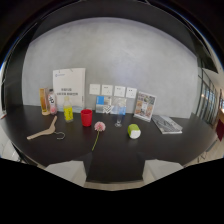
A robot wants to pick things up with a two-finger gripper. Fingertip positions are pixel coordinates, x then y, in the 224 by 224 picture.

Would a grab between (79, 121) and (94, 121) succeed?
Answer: No

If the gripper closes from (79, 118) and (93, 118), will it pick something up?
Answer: Yes

